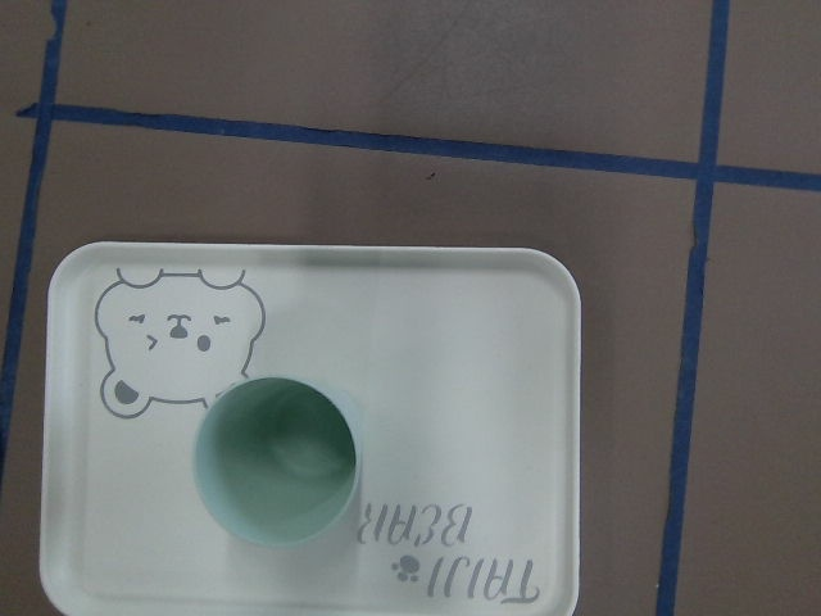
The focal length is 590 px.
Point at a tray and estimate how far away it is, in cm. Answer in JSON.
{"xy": [449, 343], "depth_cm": 34.4}
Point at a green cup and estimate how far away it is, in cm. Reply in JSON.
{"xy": [277, 462], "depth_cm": 33.7}
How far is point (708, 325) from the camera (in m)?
0.339
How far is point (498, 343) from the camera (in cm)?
34.2
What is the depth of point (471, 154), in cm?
34.9
